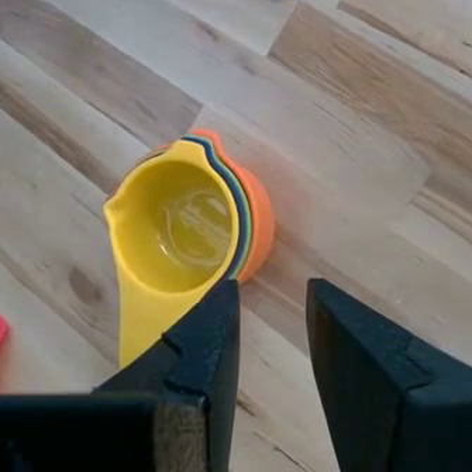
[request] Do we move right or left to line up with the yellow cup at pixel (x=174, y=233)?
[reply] Left
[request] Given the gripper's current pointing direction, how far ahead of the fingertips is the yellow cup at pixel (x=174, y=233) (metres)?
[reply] 0.159 metres
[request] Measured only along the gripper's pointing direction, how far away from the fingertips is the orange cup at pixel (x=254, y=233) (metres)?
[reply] 0.116 metres
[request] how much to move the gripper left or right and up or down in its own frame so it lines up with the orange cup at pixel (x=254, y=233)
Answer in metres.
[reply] Left by 0.001 metres, down by 0.031 metres
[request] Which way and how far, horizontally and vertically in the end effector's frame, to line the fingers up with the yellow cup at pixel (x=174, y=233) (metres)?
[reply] Left by 0.047 metres, down by 0.048 metres
